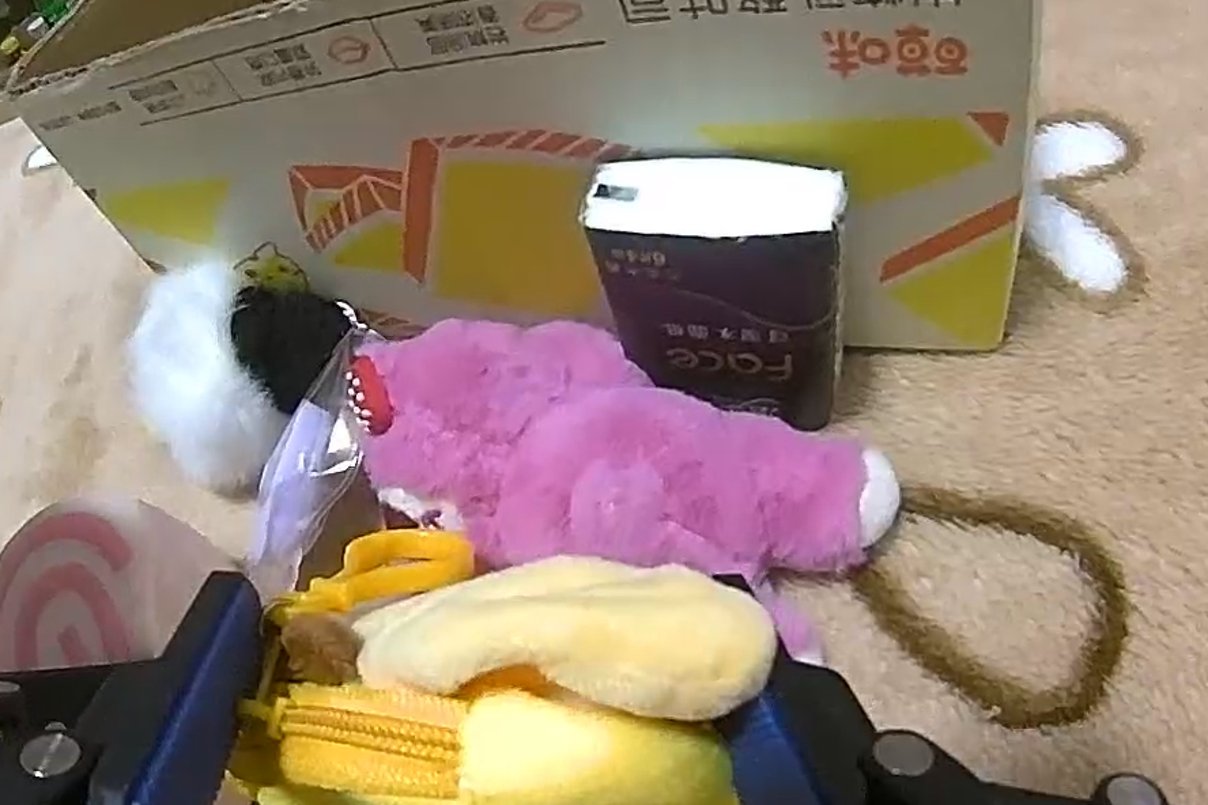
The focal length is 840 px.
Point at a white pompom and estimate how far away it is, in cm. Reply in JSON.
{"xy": [196, 397], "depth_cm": 20.9}
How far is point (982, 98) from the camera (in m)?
0.12
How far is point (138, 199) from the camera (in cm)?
21.8
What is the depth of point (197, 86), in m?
0.17
